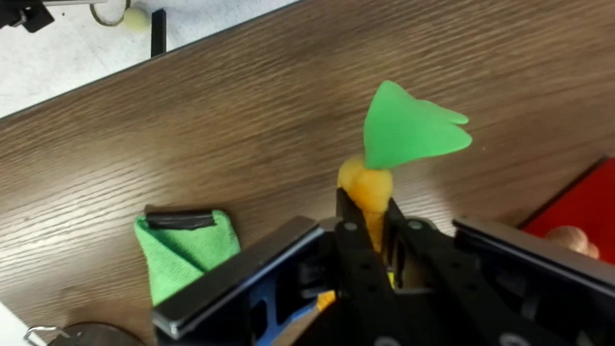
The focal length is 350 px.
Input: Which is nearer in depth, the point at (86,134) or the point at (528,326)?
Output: The point at (528,326)
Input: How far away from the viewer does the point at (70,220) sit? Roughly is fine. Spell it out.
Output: Twenty-seven centimetres
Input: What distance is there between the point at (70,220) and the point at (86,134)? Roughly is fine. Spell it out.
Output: Eight centimetres
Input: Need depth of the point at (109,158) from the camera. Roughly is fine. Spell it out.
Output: Twenty-four centimetres
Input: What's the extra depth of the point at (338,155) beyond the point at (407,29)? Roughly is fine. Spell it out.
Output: Four centimetres
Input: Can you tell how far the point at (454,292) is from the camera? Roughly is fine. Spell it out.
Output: Nine centimetres
